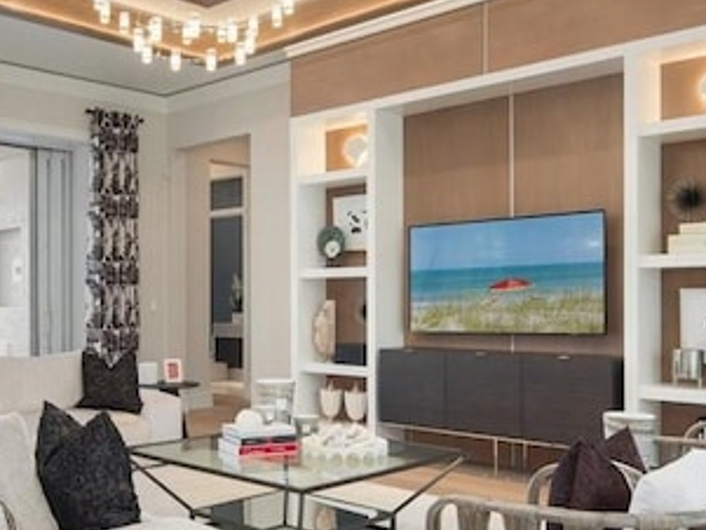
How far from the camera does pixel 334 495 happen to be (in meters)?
5.11

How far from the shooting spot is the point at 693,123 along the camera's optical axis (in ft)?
17.3

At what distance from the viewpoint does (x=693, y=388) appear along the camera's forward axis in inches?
213

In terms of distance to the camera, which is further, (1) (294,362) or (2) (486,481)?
(1) (294,362)

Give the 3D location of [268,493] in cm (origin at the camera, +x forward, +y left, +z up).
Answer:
(495, 50, -136)

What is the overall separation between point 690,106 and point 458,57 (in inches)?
57.8

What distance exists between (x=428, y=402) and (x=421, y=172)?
1.78m

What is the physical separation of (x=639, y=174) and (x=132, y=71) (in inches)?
180

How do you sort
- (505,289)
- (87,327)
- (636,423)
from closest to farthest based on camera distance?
(636,423) < (505,289) < (87,327)

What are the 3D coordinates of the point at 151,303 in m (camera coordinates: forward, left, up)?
(8.53, 2.09, -0.40)

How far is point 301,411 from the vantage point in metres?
6.98

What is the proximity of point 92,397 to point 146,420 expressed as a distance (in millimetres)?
419

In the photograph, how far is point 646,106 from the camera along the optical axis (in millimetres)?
5516

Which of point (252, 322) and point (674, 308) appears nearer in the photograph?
point (674, 308)

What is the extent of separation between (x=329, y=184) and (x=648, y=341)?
109 inches

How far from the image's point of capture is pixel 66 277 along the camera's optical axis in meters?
8.19

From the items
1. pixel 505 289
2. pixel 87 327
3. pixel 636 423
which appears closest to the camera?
pixel 636 423

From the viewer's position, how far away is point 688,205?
5.57 m

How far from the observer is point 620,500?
2.52 meters

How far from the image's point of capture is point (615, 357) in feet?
18.8

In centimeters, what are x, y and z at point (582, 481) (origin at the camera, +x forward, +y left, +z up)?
(252, -63, -62)

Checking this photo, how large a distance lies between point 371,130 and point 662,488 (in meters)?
4.57
